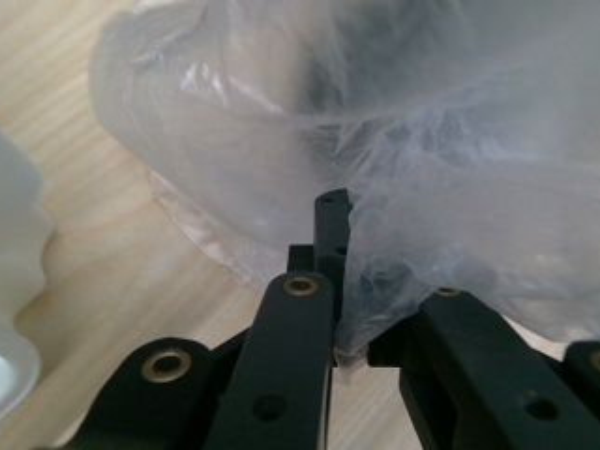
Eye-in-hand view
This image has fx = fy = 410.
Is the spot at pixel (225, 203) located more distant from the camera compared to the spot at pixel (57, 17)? No.
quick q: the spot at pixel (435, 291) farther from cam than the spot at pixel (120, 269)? No.
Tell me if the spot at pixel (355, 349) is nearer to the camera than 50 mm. No.
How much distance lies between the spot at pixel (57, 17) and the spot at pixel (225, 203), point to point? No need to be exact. 124 mm.
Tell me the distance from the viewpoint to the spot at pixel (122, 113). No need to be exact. 169 mm.
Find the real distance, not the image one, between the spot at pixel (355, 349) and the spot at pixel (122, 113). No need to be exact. 140 mm.
